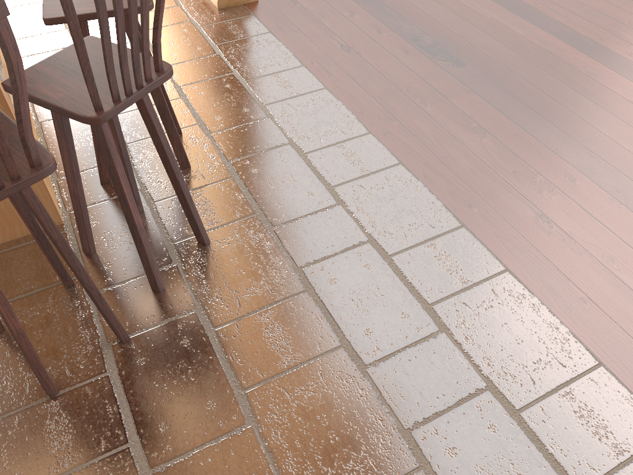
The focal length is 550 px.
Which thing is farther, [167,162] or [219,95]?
[219,95]

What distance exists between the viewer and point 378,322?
2.18 m

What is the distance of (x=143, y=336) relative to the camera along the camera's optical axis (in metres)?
2.13

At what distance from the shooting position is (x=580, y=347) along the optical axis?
6.90ft

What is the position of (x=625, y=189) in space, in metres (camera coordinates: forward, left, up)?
(2.73, -1.54, 0.24)

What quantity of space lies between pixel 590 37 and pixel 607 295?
2.36 m

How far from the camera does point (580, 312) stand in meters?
2.22

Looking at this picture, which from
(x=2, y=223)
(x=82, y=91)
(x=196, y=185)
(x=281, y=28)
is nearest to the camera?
(x=82, y=91)

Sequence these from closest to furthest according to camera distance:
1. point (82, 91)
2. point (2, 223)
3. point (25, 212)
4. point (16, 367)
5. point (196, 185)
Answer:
point (82, 91) < point (25, 212) < point (16, 367) < point (2, 223) < point (196, 185)

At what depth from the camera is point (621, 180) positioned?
9.11 feet

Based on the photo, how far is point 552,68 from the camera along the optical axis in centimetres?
353

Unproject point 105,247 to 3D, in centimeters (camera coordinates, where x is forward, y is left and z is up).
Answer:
(244, 94, -5)

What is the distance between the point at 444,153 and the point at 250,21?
1.91 metres

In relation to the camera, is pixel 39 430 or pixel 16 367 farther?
pixel 16 367

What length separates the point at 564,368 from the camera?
204 centimetres

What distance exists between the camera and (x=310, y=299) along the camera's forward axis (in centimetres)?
226

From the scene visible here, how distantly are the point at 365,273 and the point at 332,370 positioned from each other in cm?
49

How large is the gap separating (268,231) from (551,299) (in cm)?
125

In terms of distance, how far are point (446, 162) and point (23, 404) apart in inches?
85.8

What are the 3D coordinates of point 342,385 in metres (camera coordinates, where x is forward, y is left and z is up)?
(1.99, -0.10, -0.53)

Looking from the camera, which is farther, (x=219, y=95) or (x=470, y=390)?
(x=219, y=95)

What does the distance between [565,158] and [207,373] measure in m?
2.14

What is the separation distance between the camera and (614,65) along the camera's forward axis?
3560mm
